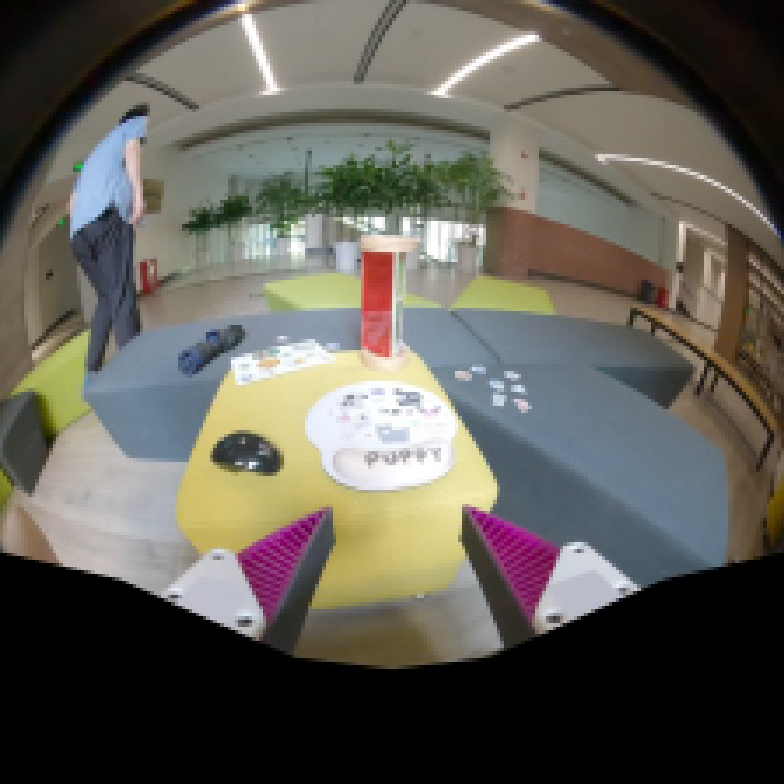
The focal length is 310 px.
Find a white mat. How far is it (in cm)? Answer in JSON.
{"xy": [379, 432], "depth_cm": 42.2}
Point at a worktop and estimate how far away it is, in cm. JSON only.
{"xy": [274, 502], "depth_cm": 31.5}
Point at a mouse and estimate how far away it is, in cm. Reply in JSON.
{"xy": [246, 453], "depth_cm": 34.6}
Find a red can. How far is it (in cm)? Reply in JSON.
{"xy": [379, 299], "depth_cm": 53.2}
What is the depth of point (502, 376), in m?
0.678
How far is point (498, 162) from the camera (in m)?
3.468
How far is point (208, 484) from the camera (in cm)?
32.5
